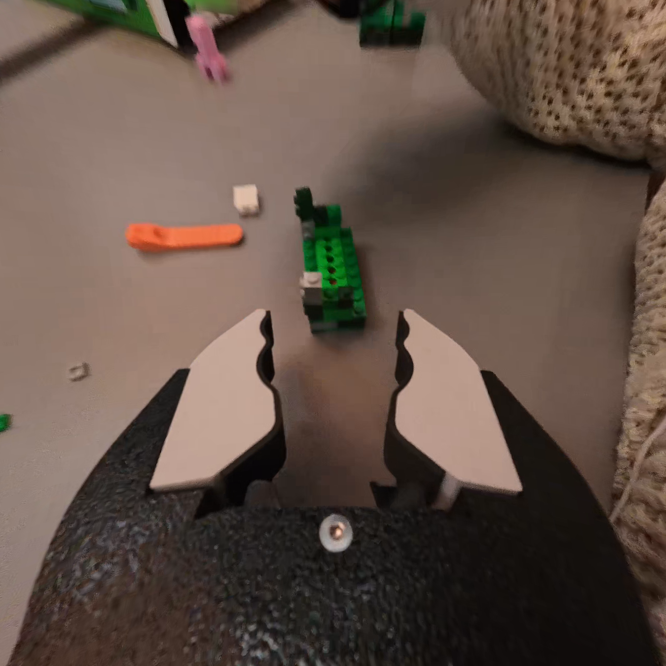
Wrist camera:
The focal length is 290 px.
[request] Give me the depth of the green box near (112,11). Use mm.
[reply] 315 millimetres
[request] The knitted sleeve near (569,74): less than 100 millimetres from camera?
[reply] No
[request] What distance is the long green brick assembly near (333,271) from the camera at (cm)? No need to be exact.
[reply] 17 centimetres
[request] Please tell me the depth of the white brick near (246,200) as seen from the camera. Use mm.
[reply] 206 millimetres
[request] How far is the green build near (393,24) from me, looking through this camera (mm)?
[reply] 298 millimetres
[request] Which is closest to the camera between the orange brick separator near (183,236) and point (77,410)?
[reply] Point (77,410)
